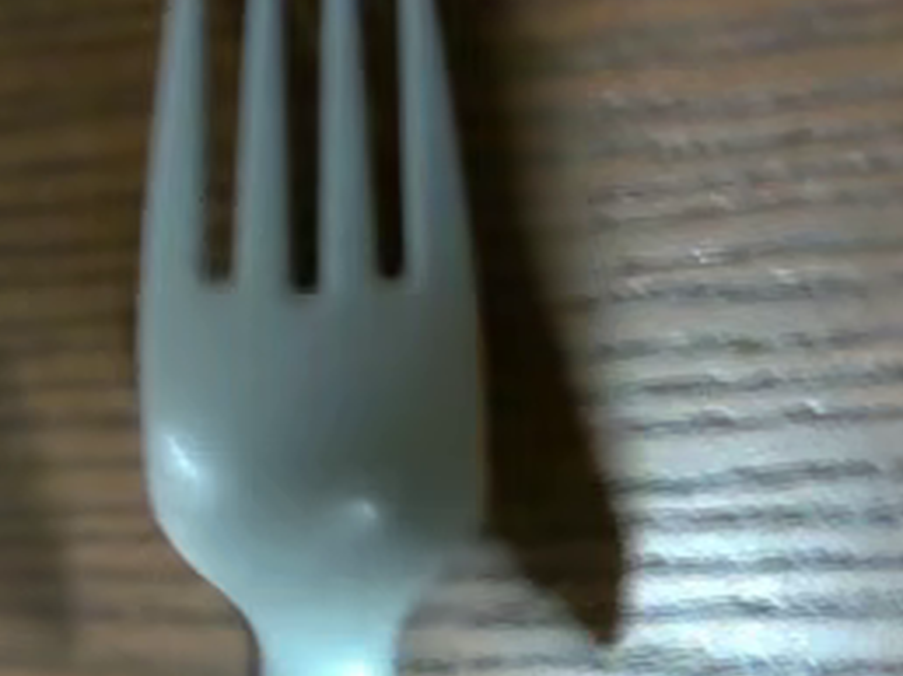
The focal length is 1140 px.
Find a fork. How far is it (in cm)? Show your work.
Pixel: (306, 383)
Edges: (147, 469), (486, 453)
Apparent size = sqrt((486 - 147)^2 + (469 - 453)^2) = 339 px
Physical size ≈ 2.8 cm
Distance from the camera = focal length * physical size / apparent size = 1140 * 2.8 / 339 = 9.4 cm
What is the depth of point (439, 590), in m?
0.105
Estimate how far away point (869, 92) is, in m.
0.086
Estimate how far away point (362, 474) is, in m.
0.089
